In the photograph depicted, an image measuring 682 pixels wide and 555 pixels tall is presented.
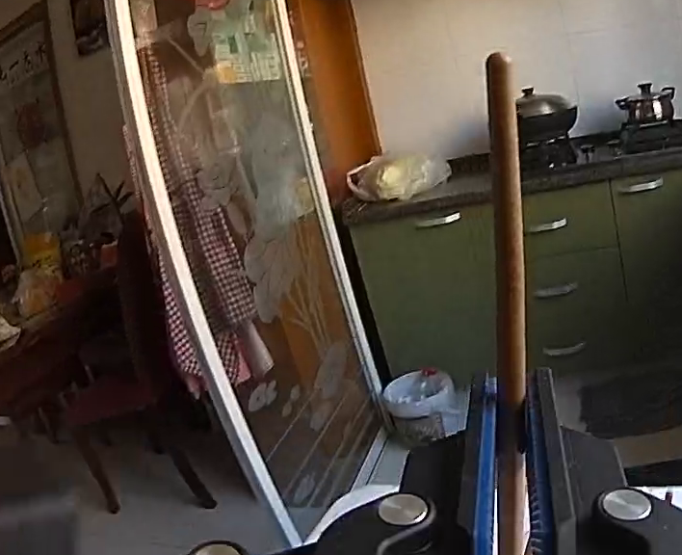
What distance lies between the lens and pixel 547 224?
177.1 centimetres

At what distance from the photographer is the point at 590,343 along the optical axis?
6.147ft

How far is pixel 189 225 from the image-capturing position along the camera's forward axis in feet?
4.186

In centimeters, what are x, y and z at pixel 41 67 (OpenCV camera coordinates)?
(-182.2, -114.4, 300.7)

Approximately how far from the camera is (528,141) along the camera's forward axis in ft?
6.248

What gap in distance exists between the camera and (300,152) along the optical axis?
182.5 centimetres

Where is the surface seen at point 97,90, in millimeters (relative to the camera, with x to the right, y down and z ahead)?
(-1346, -943, 2874)

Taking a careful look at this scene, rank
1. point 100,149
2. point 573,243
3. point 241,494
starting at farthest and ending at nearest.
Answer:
point 100,149
point 241,494
point 573,243

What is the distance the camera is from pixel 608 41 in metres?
1.990

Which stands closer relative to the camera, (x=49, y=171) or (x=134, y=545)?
(x=134, y=545)

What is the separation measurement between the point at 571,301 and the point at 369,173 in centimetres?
80.1

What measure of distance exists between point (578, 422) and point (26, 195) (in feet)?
11.054

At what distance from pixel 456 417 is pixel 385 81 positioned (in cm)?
135.3

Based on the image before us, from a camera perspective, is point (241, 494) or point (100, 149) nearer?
point (241, 494)

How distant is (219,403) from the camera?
1259 mm

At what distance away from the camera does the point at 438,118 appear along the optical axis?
2.319 metres

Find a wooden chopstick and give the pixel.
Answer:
(507,231)

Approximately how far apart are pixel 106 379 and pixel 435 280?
1273 mm
